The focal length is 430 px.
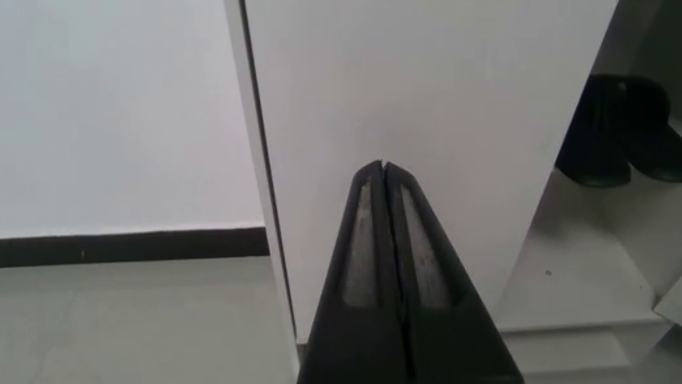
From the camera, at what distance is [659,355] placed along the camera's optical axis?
2.250 ft

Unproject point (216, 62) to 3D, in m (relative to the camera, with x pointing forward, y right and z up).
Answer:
(0.587, -0.170, 0.177)

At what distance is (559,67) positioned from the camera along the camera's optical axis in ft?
1.024

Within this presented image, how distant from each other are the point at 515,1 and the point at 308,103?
153 millimetres

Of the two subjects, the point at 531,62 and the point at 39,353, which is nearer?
the point at 531,62

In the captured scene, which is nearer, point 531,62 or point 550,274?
point 531,62

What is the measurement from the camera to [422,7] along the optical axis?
0.901 feet

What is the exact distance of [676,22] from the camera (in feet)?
1.778

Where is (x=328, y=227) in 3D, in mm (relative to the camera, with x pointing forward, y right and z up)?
(396, -12, -33)

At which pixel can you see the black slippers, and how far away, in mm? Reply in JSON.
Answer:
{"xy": [633, 131], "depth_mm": 494}

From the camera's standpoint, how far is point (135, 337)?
0.712 metres

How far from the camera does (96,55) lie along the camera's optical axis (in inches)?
22.64

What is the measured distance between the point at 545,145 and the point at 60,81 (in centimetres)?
61.8

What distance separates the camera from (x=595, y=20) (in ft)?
0.950

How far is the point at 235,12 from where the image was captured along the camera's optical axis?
264mm

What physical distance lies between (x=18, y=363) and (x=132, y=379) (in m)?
0.193

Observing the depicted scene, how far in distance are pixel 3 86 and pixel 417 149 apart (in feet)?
1.955

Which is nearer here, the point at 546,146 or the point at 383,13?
the point at 383,13
